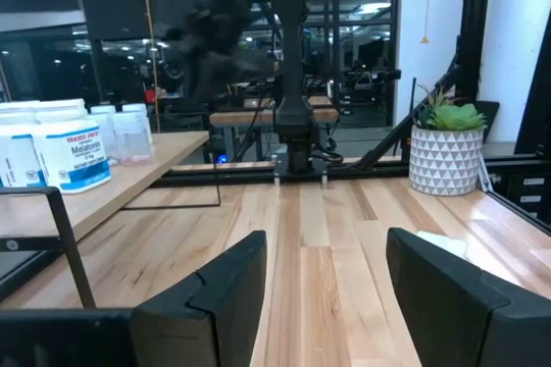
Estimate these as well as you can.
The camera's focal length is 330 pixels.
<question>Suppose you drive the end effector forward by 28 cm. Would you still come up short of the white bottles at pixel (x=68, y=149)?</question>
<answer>nope</answer>
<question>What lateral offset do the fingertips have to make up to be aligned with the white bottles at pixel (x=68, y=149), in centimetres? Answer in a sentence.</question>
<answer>Centering the tool tip on the white bottles at pixel (x=68, y=149) calls for a sideways translation of 21.3 cm left.</answer>
